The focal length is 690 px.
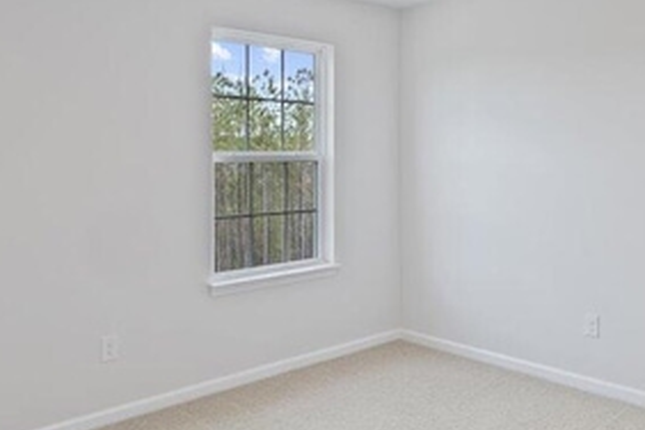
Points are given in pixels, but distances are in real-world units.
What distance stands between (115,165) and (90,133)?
20 cm

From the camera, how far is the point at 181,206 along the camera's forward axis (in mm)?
3859

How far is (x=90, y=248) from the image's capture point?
3546 millimetres

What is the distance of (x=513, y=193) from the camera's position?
4.09 m

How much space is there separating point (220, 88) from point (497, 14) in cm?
172

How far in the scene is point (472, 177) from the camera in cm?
433

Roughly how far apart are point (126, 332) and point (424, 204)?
2050 millimetres

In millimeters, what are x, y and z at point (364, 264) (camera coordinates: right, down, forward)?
(309, 323, 4713)

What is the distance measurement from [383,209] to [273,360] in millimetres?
1257

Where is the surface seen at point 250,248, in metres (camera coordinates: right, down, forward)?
(-0.40, 0.19, 4.26)

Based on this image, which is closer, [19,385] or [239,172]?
[19,385]

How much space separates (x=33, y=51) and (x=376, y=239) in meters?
2.40

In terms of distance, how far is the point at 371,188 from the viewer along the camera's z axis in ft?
15.5

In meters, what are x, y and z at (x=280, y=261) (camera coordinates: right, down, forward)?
(-0.24, 0.28, 4.40)

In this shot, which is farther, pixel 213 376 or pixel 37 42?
pixel 213 376

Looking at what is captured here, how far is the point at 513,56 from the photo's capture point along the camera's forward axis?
402 cm

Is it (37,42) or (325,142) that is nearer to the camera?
(37,42)

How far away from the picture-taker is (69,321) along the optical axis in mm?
3511

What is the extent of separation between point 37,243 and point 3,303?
29 cm

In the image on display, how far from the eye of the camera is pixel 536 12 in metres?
3.87

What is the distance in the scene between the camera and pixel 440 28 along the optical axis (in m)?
4.47
